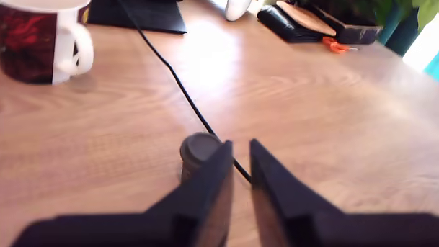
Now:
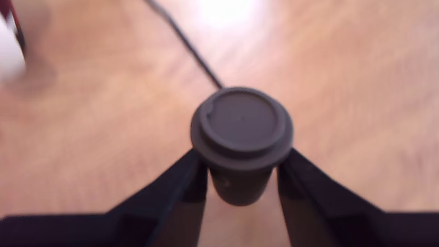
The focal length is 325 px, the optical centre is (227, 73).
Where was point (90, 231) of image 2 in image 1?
on the gripper
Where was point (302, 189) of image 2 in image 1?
on the gripper
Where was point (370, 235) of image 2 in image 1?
on the gripper
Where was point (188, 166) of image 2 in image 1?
on the gripper
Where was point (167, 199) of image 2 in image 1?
on the gripper
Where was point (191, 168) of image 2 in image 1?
on the gripper
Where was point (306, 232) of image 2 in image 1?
on the gripper
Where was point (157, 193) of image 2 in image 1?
on the gripper
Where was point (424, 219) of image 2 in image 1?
on the gripper
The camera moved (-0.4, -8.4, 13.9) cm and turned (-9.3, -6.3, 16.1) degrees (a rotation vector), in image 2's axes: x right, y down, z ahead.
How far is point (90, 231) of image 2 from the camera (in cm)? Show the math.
Match in image 1: it moves with the camera, so can't triangulate
Estimated depth ≈ 5.5 cm
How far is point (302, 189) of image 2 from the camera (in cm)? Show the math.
Match in image 1: it moves with the camera, so can't triangulate
Estimated depth ≈ 9.0 cm
